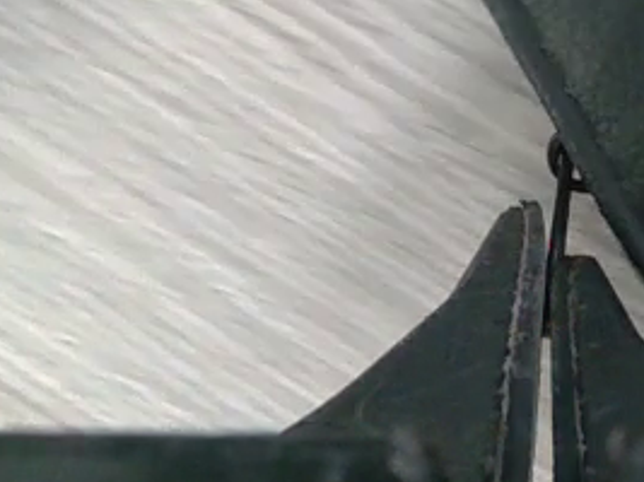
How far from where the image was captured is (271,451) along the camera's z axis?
0.036m

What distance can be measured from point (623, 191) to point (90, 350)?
0.099 metres

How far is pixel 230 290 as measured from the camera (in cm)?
18.9

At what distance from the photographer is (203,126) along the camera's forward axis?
0.182 metres

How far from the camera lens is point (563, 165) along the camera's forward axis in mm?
164

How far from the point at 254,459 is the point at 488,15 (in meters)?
0.136

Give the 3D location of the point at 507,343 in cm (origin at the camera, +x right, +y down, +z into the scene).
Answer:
(1.9, 1.0, 10.4)

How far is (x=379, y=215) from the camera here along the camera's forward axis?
6.96 inches

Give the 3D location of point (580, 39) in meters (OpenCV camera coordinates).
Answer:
(0.039, -0.031, 0.155)

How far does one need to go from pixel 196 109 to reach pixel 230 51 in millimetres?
12

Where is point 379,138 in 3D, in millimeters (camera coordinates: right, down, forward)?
(10, -17, 173)

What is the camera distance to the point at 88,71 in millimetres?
186

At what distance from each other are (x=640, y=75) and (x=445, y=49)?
3.2cm

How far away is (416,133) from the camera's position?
0.171 metres

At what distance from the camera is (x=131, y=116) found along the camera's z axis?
0.610 ft

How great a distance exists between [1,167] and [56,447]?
16.6cm

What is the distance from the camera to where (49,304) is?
201 millimetres

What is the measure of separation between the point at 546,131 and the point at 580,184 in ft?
0.033
